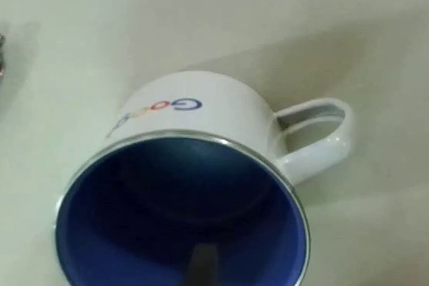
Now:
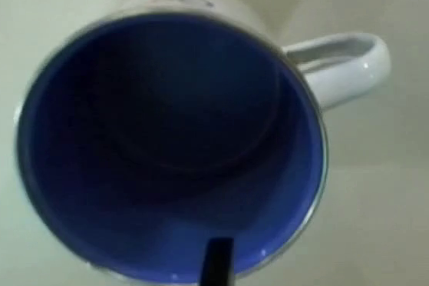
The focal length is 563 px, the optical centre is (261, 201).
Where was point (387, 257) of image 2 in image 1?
out of view
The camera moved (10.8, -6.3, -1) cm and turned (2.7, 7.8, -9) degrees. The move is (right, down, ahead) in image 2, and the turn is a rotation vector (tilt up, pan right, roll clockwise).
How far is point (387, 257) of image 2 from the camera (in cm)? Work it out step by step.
Same point in image 1: out of view, so can't triangulate
Depth ≈ 30.1 cm
